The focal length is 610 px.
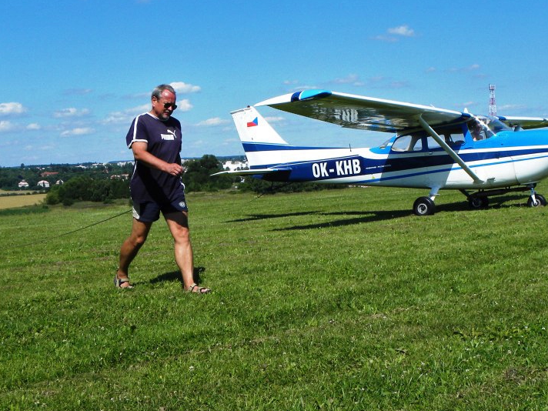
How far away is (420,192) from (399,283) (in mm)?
20804

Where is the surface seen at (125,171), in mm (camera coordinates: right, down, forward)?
(-12519, -2907, 51944)

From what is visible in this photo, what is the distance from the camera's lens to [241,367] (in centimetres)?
399

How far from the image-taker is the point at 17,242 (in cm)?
1439

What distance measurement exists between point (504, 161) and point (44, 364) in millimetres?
12644

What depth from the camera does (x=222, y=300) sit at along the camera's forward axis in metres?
5.97

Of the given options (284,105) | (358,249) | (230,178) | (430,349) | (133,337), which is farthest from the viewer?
(230,178)

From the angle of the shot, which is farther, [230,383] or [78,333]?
[78,333]

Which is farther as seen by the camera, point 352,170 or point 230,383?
point 352,170

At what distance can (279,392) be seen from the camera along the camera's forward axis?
3514mm

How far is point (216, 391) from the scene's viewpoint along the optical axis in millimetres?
3600

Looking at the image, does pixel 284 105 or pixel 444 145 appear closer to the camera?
pixel 284 105

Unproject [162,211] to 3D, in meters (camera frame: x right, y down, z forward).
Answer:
(-1.25, 0.06, 6.93)

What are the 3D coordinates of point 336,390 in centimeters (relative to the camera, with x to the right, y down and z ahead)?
(36, 105, 348)

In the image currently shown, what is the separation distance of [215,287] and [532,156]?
10.2 m

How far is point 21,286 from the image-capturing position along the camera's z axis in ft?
25.9

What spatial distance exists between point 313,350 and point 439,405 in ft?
3.96

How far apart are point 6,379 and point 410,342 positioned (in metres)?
2.70

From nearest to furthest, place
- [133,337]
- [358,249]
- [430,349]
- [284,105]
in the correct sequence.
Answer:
[430,349]
[133,337]
[358,249]
[284,105]

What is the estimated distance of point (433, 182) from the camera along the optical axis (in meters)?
15.6

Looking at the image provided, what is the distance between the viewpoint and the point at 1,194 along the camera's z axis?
52928 mm

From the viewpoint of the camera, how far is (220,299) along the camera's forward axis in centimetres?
600

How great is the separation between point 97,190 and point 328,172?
66.4ft
